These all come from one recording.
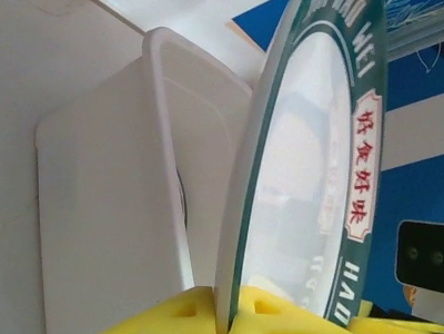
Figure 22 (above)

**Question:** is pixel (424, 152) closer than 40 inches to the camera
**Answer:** Yes.

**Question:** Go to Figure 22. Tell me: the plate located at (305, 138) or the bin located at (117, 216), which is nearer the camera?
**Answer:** The plate.

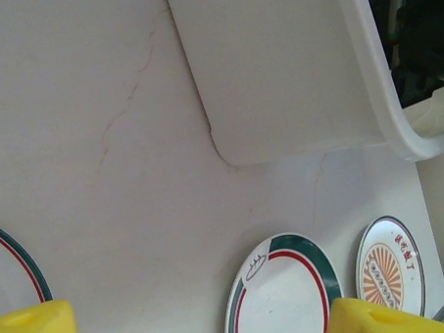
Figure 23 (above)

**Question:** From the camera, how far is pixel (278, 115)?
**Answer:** ~12.1 inches.

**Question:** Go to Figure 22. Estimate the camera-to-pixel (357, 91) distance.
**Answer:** ~7.3 inches.

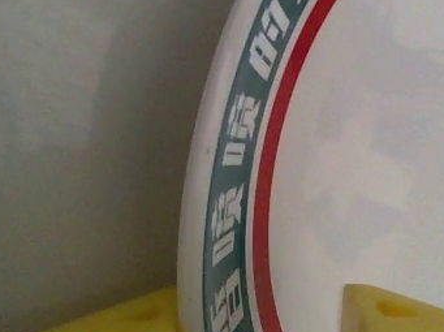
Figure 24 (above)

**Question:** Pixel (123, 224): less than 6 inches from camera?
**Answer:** Yes.

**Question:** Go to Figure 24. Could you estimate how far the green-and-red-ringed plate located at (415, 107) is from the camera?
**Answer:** ~4.7 inches.

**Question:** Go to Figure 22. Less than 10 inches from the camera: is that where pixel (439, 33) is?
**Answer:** No.

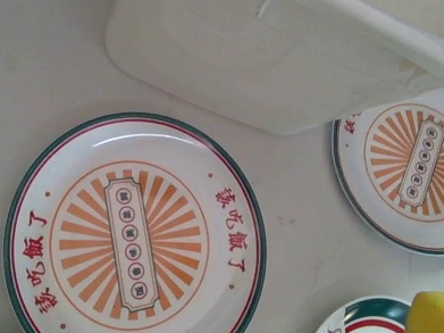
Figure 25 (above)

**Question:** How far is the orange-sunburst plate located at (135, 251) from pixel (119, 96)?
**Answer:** ~4.4 inches.

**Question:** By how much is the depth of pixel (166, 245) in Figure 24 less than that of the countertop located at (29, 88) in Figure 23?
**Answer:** 6.7 inches.

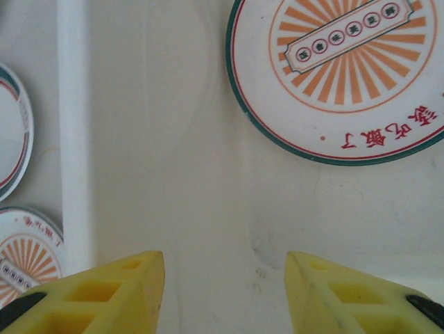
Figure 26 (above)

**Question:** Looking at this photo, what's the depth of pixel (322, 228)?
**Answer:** ~9.1 inches.

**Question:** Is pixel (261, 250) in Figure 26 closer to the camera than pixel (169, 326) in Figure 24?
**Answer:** No.

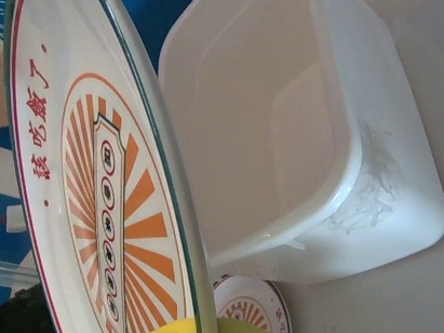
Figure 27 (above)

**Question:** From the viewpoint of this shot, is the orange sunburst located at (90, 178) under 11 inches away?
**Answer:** Yes.

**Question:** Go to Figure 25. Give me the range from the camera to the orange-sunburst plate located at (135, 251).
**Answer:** ~11.9 inches.

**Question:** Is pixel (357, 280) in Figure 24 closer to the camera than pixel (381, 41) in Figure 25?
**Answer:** Yes.

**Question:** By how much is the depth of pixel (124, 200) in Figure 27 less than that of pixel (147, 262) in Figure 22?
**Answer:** 8.1 inches.

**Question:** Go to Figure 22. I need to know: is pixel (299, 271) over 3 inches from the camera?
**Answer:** Yes.

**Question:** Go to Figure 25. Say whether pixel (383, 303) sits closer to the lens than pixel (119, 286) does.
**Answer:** No.

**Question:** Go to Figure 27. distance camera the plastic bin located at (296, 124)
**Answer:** ~20.5 inches.

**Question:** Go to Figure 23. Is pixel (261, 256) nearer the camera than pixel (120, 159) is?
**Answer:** No.

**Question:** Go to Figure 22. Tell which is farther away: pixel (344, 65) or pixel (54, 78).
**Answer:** Pixel (54, 78).

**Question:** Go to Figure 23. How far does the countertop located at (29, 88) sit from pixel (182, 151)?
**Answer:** ~5.4 inches.

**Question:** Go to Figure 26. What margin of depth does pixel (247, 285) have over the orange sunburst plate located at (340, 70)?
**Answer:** ~1.4 inches.

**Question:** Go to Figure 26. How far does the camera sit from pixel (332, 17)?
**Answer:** ~8.4 inches.

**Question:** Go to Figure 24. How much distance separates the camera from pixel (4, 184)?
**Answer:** ~3.0 inches.

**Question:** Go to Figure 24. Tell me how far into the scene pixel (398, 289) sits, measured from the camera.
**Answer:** ~5.2 inches.

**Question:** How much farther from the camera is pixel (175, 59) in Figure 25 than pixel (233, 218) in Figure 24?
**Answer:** 8.2 inches.

